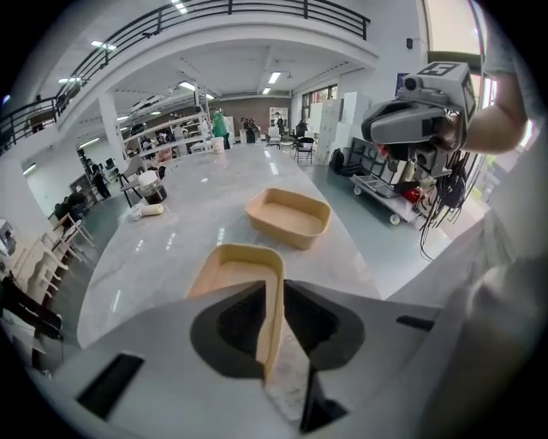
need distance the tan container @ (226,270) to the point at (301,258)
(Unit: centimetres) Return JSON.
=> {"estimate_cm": 12.9}
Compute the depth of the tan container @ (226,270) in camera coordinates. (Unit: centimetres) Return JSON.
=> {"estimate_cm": 19.6}
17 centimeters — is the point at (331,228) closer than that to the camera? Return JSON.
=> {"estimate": false}
